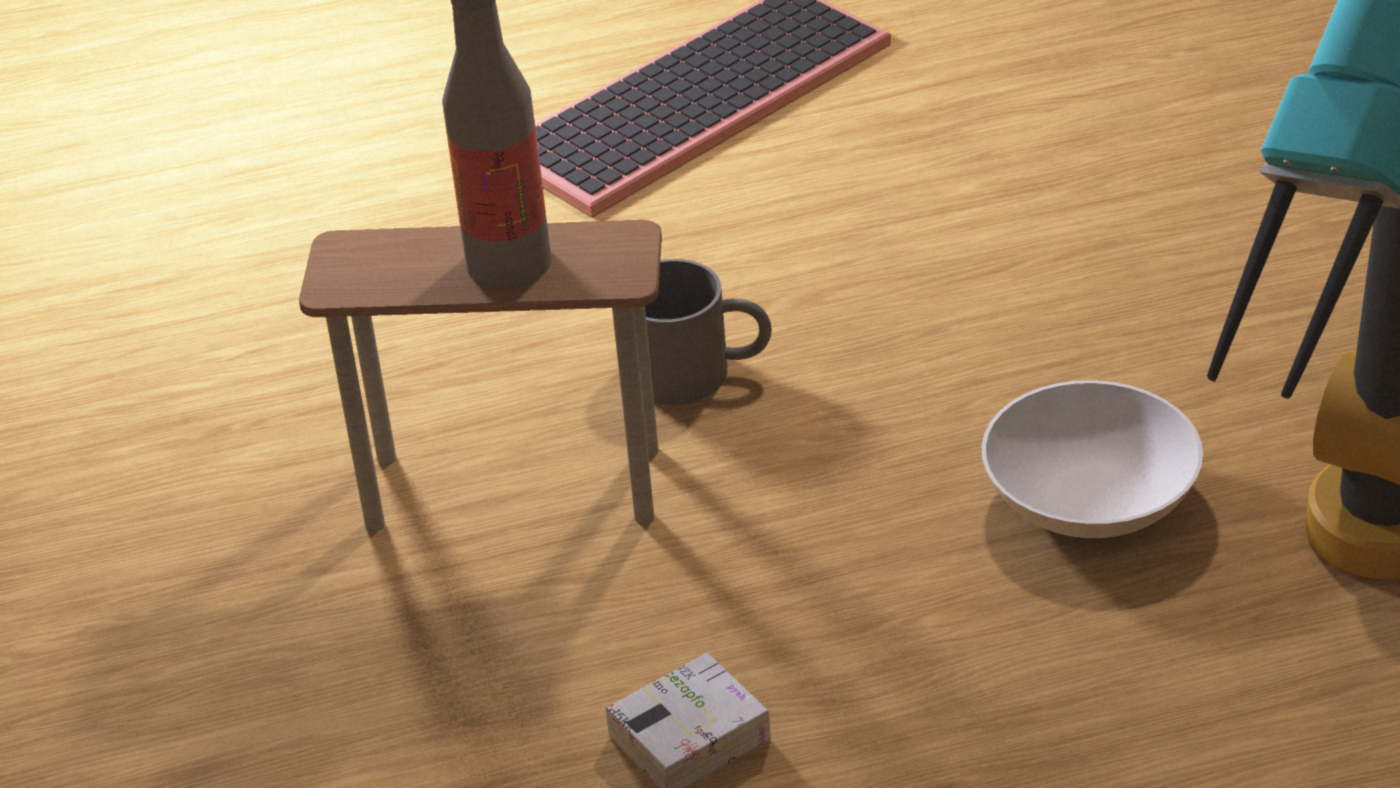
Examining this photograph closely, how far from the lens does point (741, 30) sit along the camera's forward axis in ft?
8.313

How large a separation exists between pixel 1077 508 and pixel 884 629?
0.183 metres

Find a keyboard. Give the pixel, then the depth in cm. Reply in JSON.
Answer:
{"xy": [696, 97], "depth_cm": 245.4}

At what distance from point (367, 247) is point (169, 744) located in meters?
0.372

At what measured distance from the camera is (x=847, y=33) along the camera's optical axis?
2518 millimetres

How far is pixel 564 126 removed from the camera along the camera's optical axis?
2.437 m

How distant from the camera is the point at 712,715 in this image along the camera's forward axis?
1.861 metres

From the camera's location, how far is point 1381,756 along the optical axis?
183.3 centimetres

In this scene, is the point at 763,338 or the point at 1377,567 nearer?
the point at 1377,567

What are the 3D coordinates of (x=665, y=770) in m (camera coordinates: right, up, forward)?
(-0.022, -0.245, 1.829)

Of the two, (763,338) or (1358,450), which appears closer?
(1358,450)

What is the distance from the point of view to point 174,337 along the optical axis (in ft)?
7.430

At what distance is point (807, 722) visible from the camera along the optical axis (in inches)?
74.42

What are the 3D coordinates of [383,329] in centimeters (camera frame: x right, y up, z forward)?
(-25.4, 5.2, 225.5)

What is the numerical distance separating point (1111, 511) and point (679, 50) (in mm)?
702

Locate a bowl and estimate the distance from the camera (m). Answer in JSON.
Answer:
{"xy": [1092, 457], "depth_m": 2.072}

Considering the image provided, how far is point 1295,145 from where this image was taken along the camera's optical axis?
5.148ft

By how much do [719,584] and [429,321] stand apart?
0.398 metres

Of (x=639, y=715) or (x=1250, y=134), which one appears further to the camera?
(x=1250, y=134)
